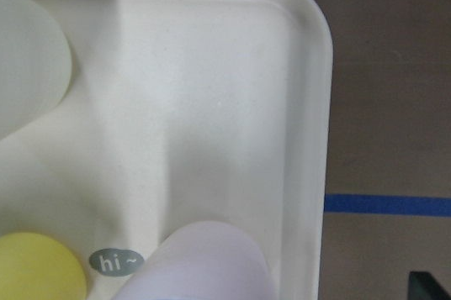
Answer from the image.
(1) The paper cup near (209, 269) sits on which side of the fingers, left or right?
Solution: left
